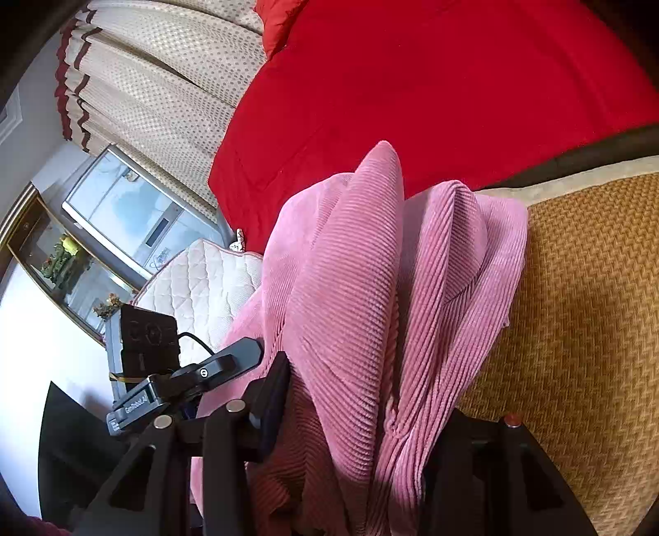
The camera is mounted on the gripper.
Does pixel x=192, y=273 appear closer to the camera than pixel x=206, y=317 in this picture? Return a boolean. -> False
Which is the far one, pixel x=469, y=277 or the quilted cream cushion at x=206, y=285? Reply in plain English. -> It would be the quilted cream cushion at x=206, y=285.
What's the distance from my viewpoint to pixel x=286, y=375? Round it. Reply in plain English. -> Maybe 9 cm.
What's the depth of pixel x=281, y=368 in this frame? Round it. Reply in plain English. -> It's 9 cm away.
